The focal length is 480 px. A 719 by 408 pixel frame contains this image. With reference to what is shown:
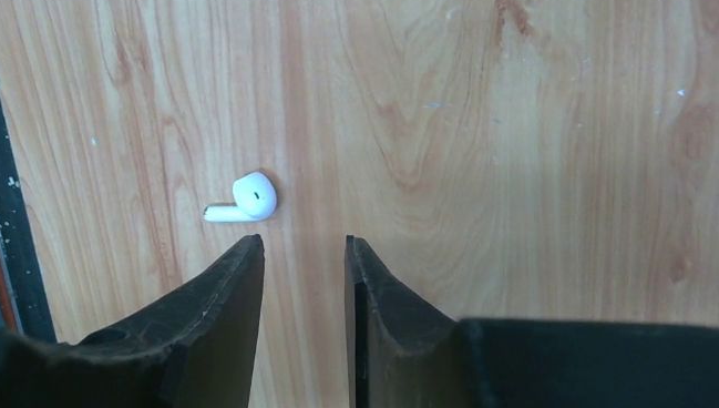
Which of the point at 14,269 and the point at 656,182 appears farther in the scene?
the point at 14,269

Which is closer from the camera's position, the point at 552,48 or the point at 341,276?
the point at 552,48

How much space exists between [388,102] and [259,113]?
49mm

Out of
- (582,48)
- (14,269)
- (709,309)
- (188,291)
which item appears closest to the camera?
(188,291)

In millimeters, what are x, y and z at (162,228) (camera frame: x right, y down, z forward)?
(-83, 11, 193)

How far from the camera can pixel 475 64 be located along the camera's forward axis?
16.9 cm

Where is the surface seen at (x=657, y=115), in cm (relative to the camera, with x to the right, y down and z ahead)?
(10.1, -3.0, 17.0)

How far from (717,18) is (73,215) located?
249 mm

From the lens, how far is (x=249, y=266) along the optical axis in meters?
0.128

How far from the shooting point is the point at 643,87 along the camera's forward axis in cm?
16.8

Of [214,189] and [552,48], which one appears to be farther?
[214,189]

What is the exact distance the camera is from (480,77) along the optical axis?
170mm

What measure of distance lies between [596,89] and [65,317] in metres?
0.238

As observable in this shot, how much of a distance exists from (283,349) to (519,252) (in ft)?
0.343

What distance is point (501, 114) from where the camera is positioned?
173 mm

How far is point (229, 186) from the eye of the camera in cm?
18.7

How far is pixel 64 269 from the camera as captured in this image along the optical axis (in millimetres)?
202

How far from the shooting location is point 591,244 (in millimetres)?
183

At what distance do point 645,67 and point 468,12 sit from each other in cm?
6.2

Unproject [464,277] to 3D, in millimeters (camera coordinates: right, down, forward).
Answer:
(40, 29, 190)

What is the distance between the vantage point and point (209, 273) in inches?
4.26

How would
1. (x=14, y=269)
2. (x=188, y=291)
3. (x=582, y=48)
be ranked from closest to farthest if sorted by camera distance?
(x=188, y=291), (x=582, y=48), (x=14, y=269)

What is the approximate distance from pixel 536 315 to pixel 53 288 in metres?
0.208
